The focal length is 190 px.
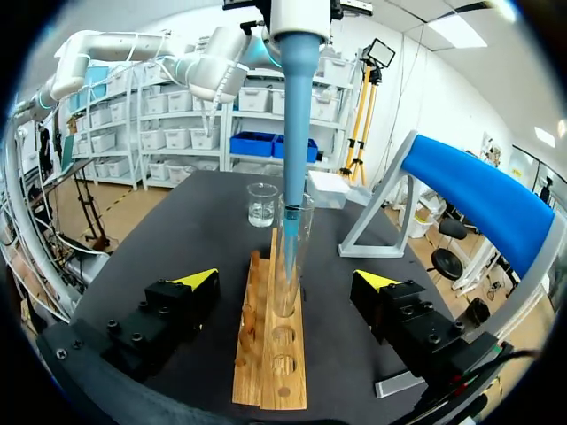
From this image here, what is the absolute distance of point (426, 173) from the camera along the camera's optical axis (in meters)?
0.208

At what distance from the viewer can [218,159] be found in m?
2.037

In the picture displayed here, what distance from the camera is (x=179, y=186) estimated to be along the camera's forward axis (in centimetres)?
54.2

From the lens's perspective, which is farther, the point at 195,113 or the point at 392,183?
the point at 195,113

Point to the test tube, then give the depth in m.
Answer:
(292,257), 0.116 m

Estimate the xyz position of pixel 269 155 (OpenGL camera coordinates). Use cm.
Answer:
(-16.8, 49.5, -174.2)

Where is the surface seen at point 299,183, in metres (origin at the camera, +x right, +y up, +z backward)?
(0.006, 0.011, -0.090)

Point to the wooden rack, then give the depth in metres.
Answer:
[270,355], 0.122 metres

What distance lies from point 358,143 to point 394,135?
0.778 meters

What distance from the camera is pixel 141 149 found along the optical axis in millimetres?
1682

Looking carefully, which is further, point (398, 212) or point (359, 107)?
point (398, 212)

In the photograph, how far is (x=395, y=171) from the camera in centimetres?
27.5

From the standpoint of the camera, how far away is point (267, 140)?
2.096m

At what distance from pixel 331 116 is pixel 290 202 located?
1.738 metres

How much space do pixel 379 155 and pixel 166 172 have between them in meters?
2.797

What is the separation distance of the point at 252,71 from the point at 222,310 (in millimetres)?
1796

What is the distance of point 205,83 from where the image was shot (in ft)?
0.785

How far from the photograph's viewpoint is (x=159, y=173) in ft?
6.263
